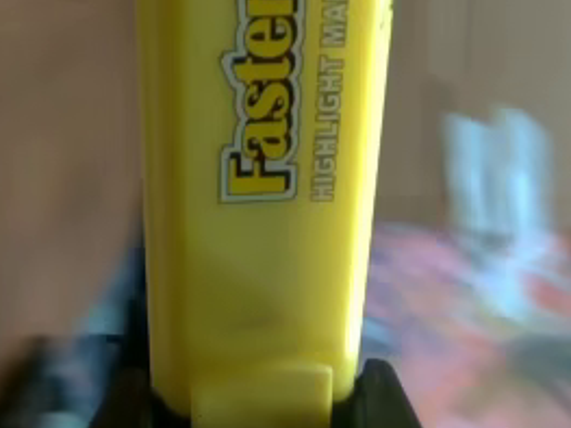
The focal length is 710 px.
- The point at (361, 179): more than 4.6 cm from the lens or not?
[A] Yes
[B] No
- A
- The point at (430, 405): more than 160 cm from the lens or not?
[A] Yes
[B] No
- B
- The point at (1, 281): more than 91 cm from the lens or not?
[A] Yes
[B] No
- B
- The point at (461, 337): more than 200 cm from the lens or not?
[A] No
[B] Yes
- A
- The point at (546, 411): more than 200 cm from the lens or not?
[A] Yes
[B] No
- B
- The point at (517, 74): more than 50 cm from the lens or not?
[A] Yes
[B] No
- A
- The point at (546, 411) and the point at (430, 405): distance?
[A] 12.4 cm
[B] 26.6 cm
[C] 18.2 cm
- C
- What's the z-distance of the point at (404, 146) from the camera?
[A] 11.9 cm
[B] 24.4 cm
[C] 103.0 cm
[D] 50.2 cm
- C
